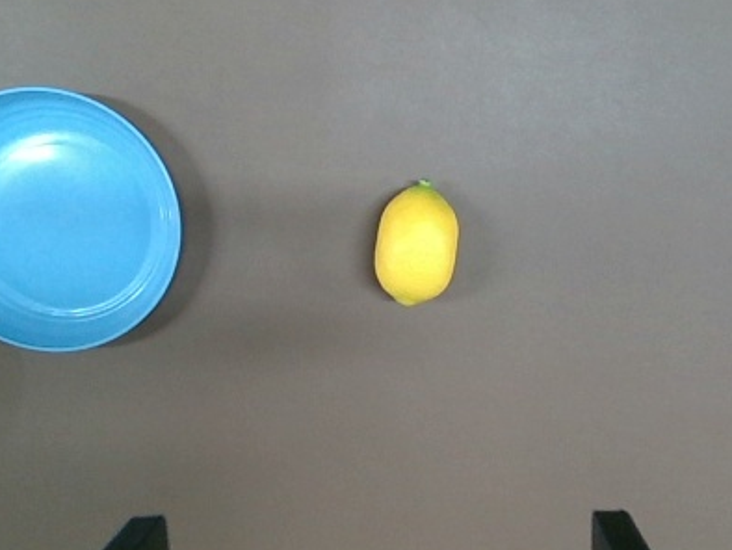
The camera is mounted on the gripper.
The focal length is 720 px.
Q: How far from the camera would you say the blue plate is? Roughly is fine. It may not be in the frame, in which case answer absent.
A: About 57 cm
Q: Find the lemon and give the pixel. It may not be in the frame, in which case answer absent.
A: (417,242)
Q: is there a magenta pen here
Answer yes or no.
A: No
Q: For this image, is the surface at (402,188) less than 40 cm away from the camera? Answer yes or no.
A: No
